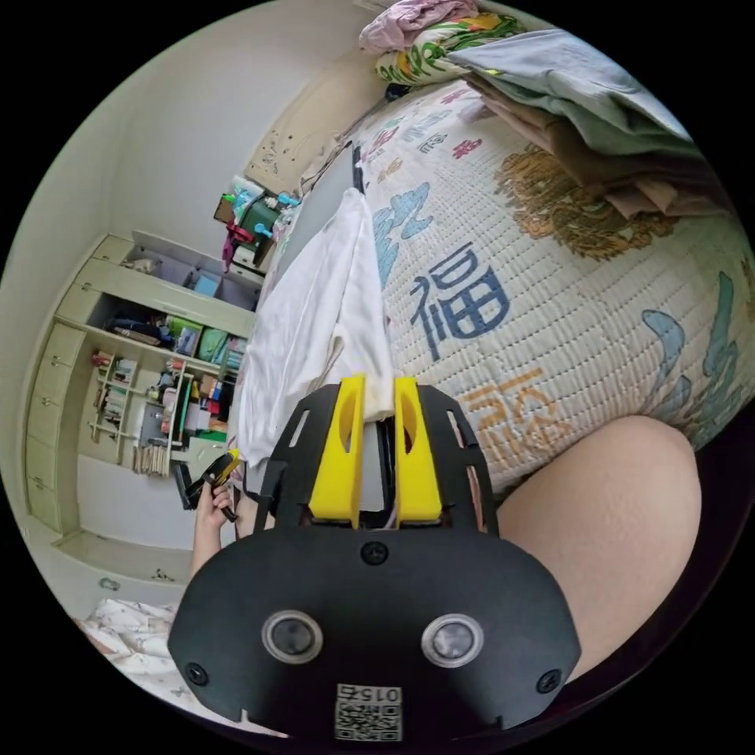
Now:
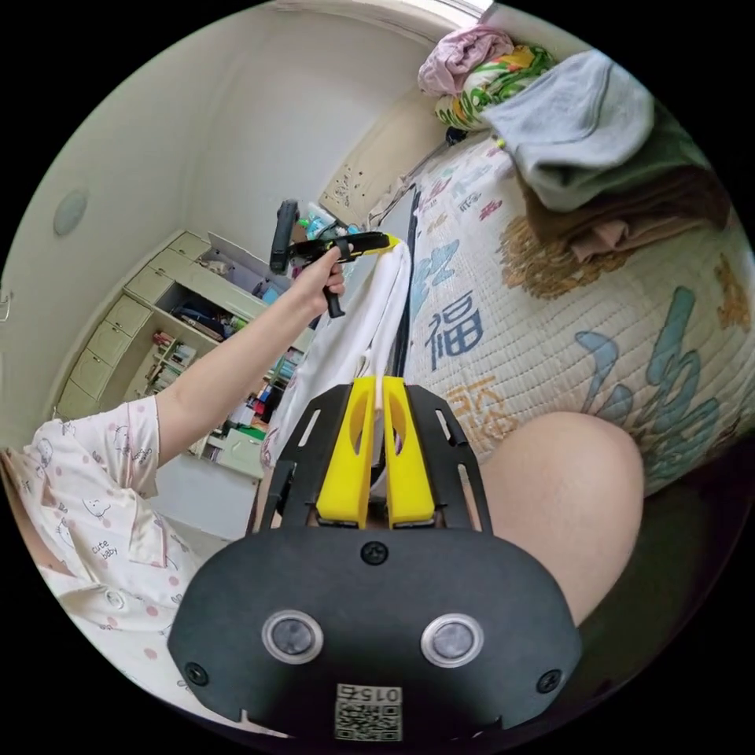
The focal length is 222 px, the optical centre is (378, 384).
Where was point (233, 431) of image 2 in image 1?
[193, 439]
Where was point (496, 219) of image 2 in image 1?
[480, 157]
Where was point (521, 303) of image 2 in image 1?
[561, 262]
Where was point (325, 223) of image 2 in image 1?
[252, 195]
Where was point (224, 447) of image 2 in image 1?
[189, 459]
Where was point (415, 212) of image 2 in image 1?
[358, 164]
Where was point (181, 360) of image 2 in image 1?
[124, 377]
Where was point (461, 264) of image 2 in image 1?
[442, 210]
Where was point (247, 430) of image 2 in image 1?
[207, 435]
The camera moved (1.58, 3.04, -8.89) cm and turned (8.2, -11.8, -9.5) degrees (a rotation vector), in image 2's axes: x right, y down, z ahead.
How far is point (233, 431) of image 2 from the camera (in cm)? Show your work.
In image 1: (193, 439)
Lens distortion: too large to triangulate
Depth by eye ~ 216.9 cm
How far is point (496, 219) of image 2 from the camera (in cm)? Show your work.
In image 1: (480, 157)
Lens distortion: too large to triangulate
Depth by eye ~ 24.9 cm
